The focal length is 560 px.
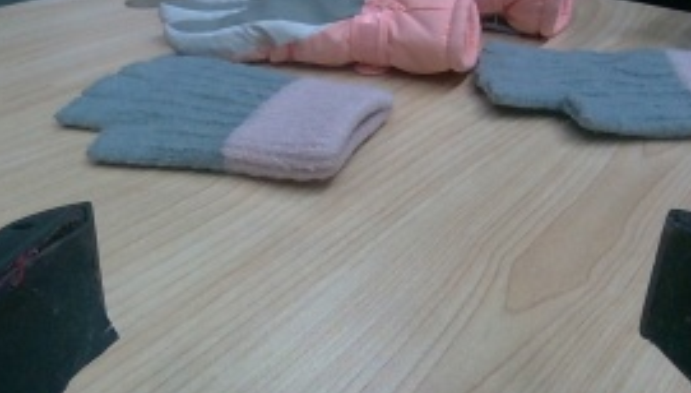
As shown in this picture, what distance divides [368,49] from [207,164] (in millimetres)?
124

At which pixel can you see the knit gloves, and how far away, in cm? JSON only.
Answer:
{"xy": [228, 118], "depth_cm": 25.9}

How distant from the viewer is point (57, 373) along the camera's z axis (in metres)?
0.073

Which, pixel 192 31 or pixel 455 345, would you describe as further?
pixel 192 31

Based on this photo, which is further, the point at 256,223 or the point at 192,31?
the point at 192,31

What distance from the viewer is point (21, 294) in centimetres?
6.6

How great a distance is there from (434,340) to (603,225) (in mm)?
91

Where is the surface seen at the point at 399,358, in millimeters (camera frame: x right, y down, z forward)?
(15, 47, 161)

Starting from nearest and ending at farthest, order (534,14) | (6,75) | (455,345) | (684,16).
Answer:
(455,345) → (6,75) → (534,14) → (684,16)

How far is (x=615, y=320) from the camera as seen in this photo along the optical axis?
0.175 m

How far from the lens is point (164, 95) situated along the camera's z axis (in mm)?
282

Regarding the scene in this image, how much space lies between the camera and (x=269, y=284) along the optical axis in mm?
185

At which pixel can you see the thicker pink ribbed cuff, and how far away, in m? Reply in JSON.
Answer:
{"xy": [312, 131], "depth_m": 0.243}

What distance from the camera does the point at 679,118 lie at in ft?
0.878

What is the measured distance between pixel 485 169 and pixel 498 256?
0.059 meters

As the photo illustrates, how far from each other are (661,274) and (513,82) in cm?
22.6

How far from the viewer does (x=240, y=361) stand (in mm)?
159

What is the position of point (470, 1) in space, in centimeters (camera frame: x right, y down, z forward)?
(6.8, -10.6, 30.6)

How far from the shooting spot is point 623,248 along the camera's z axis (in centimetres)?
20.4
